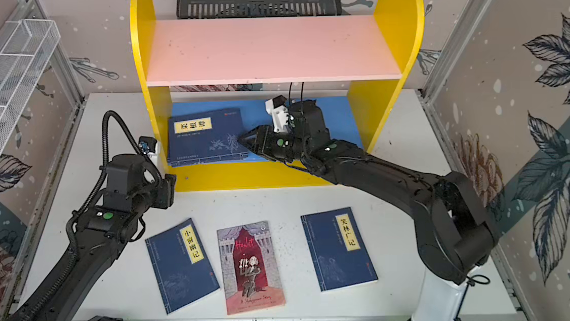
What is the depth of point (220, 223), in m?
0.932
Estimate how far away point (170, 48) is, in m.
0.756
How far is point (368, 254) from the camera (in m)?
0.867
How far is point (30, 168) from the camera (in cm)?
100.8
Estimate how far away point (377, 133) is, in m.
0.839
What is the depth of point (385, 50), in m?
0.760
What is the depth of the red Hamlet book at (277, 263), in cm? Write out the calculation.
True size ~ 19.2 cm
Edge pixels: (268, 221), (286, 305)
Apparent size = sqrt((286 - 268)**2 + (305 - 221)**2) = 86 px
Focal length ~ 370 px
Distance = focal length * true size / apparent size = 370 * 19.2 / 86 = 82.6 cm
